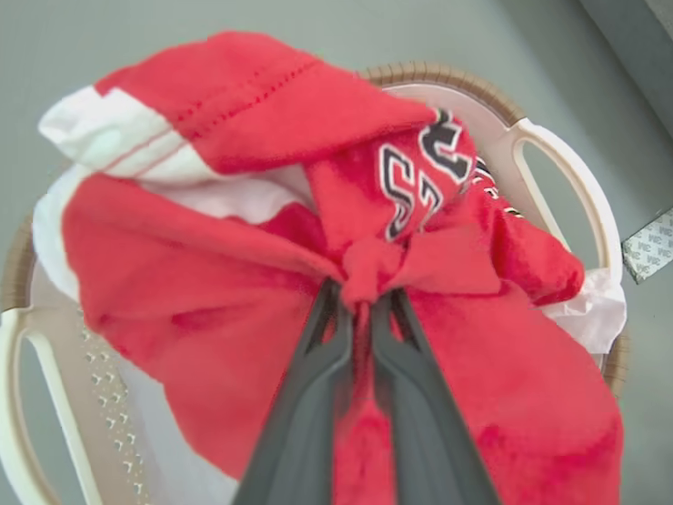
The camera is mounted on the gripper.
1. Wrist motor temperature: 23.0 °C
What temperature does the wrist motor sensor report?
23.0 °C
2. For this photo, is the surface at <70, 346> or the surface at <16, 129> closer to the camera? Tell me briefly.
That would be the surface at <70, 346>.
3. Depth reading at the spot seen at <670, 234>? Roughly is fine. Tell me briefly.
The camera is 419mm from the spot seen at <670, 234>.
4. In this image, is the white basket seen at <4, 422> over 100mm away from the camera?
yes
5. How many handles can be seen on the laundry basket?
Two handles can be seen on the basket.
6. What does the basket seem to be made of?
The basket seems to be made of plastic.
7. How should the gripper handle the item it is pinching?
Keep a firm pinch on the fabric and lift slowly so it doesn't slip or snag on the basket.
